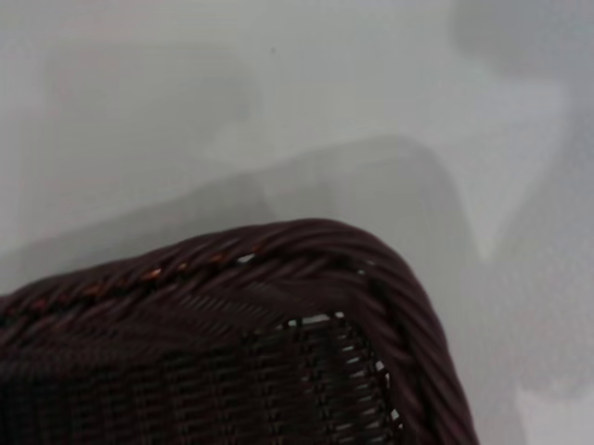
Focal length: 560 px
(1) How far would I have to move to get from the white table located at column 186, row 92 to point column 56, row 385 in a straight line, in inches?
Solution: 6.8 inches
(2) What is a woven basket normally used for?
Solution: Holding or carrying things
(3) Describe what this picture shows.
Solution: The corner of a dark brown woven basket with a braided rim is seen against a pale surface with soft shadows.
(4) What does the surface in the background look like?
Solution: It is a plain, smooth, pale grey or white surface with soft shadows on it.
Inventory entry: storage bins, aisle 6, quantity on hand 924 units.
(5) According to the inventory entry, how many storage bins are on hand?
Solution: There are 924 units on hand.
